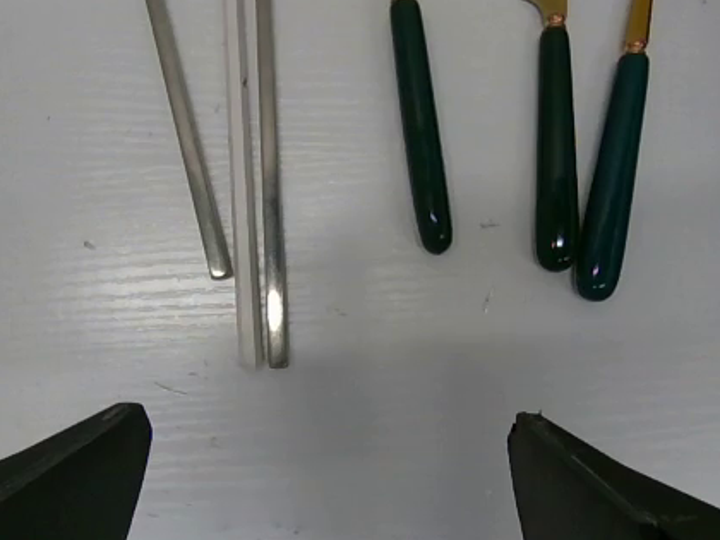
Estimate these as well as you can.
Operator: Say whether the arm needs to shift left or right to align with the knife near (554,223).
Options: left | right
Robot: right
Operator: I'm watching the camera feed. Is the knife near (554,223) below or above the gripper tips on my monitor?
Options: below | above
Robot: above
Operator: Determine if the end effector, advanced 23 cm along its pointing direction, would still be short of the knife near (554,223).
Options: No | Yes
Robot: No
